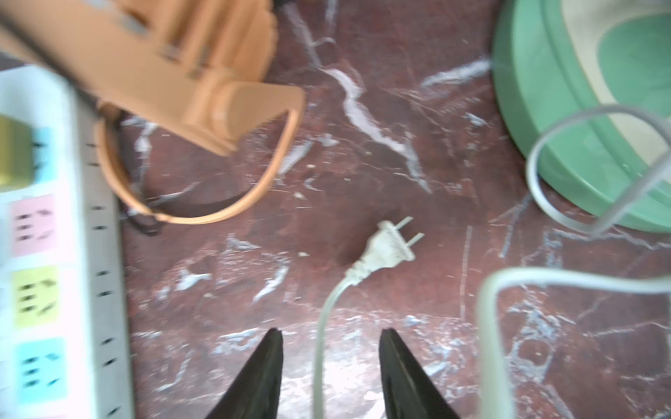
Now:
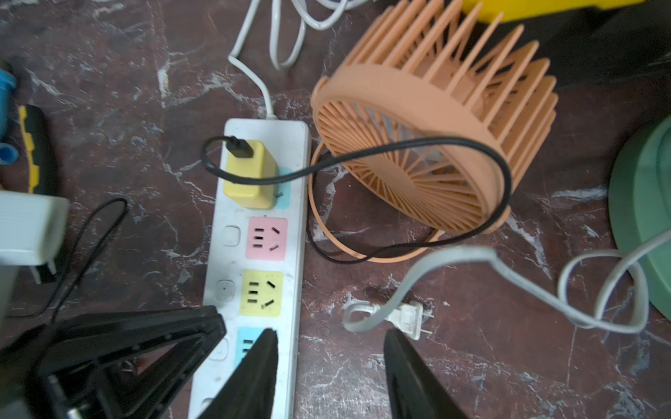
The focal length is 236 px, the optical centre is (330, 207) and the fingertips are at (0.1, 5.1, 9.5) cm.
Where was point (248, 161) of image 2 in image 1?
out of view
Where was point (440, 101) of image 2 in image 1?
out of view
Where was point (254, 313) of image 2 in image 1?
[32, 323]
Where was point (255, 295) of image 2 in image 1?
[31, 300]
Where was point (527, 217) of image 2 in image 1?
[393, 121]
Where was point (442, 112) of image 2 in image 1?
out of view
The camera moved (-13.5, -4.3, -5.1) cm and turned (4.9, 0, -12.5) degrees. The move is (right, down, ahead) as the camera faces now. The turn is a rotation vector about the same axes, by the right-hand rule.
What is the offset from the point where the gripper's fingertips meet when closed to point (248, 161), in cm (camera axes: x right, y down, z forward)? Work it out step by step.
Match in image 1: out of view, so can't triangulate
Depth by eye ~ 16.4 cm
Right of the camera ~ -5.7 cm
Down from the camera ~ -3.0 cm
Offset = (right, down, depth) - fingertips = (-5.7, -3.0, 16.4) - (0.1, 5.1, 9.5) = (-5.8, -8.1, 6.9) cm
Is that point where the fingertips would close? no
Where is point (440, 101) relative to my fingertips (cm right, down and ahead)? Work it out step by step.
Match in image 1: out of view, so can't triangulate
Depth by eye ~ 9.6 cm
Right of the camera ~ 4.5 cm
Down from the camera ~ -4.0 cm
Offset = (right, down, depth) - fingertips = (4.5, -4.0, 9.6) - (0.1, 5.1, 9.5) = (4.4, -9.1, 0.1) cm
Is that point where the fingertips would close? no
